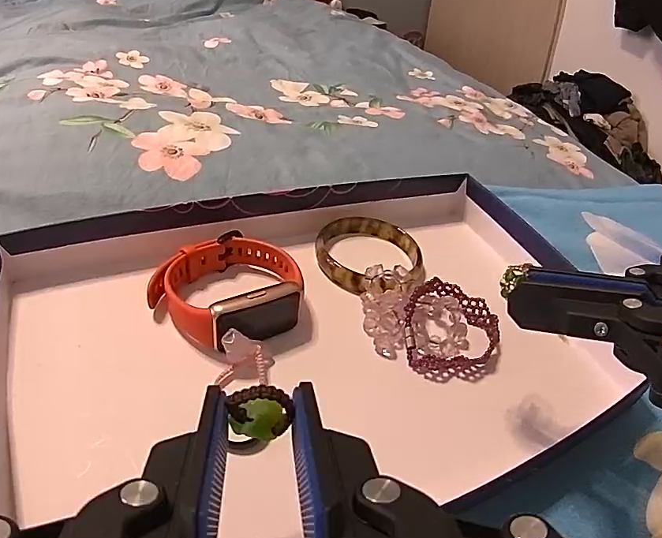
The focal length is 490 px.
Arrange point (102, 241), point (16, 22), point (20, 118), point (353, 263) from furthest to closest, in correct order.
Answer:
point (16, 22) > point (20, 118) > point (353, 263) > point (102, 241)

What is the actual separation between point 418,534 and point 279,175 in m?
0.443

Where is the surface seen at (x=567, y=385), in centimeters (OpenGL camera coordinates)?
(12.6, -5.9, -22.9)

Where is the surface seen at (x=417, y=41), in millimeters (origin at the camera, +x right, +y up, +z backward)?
(527, 1277, -2519)

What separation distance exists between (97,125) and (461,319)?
1.378ft

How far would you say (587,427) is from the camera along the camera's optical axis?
0.567 feet

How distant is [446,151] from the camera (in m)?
0.646

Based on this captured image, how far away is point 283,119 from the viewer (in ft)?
2.125

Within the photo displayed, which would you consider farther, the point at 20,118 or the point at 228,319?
the point at 20,118

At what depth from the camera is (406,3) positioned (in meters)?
2.356

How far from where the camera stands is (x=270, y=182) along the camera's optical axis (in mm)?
473

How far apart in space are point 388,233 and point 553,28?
1.961m

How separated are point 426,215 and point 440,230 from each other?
14 millimetres

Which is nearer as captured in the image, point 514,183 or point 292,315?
point 292,315

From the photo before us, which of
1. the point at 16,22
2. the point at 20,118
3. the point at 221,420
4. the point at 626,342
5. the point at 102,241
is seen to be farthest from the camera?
the point at 16,22

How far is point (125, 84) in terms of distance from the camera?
63.5 cm

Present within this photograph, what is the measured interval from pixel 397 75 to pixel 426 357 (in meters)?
0.881

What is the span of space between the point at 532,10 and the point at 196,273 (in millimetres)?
2155

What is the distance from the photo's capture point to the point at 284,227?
27.7cm

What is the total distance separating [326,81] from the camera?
0.865m

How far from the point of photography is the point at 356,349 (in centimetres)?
22.6

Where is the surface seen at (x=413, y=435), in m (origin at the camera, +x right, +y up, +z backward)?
(0.036, -0.069, -0.194)
